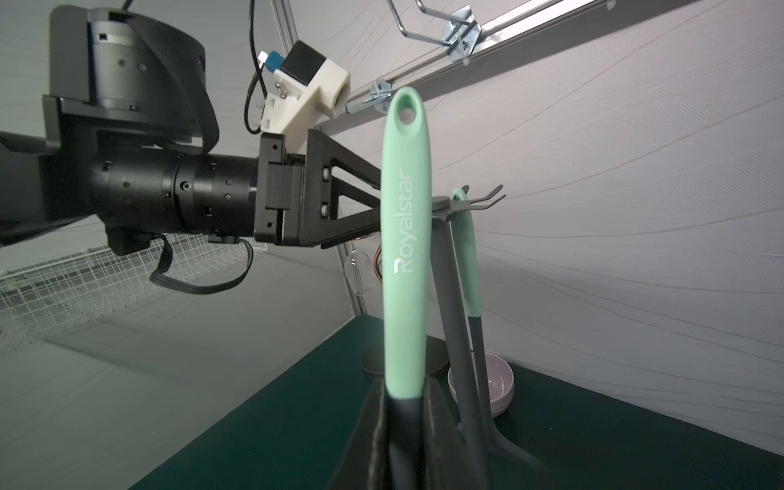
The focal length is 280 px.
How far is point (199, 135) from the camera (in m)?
0.20
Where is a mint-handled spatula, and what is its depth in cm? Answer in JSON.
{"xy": [406, 191], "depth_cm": 6.8}
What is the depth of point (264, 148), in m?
0.18
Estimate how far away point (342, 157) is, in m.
0.18
